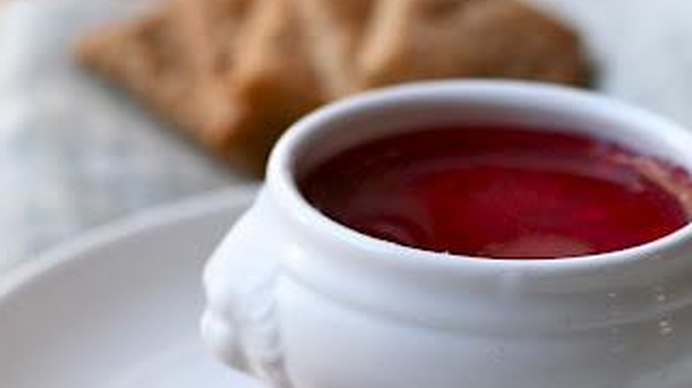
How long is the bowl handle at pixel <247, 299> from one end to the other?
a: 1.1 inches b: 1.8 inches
a
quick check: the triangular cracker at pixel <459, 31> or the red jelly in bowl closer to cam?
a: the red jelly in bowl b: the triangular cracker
a
